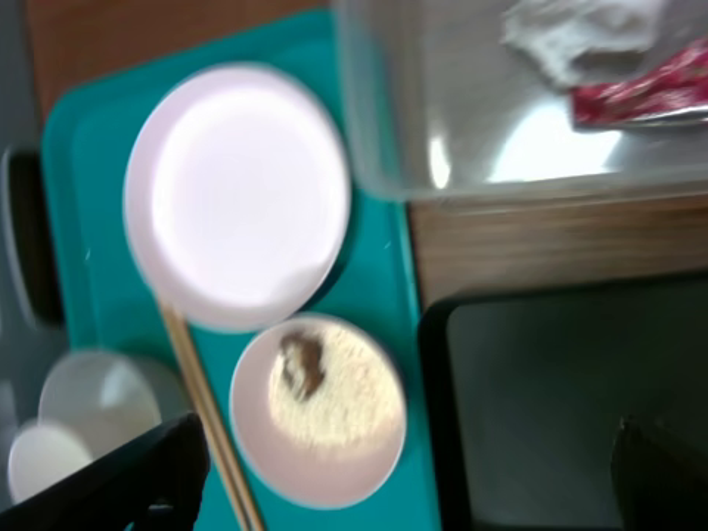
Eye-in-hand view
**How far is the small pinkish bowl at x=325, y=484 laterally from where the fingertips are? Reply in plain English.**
For the small pinkish bowl at x=325, y=484: 0.057 m left.

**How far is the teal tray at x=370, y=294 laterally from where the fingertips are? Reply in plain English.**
For the teal tray at x=370, y=294: 0.027 m left.

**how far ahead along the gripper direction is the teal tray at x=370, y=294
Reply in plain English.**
I'd say 0.223 m.

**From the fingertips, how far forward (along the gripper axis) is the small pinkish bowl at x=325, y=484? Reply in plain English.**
Roughly 0.160 m.

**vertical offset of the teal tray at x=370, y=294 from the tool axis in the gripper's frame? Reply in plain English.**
The up/down move of the end effector in its own frame that lines it up with the teal tray at x=370, y=294 is 0.087 m down.

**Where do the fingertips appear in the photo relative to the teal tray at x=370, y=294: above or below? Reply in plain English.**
In the photo, the fingertips are below the teal tray at x=370, y=294.

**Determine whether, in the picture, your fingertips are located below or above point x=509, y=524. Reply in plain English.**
In the picture, the fingertips are above point x=509, y=524.

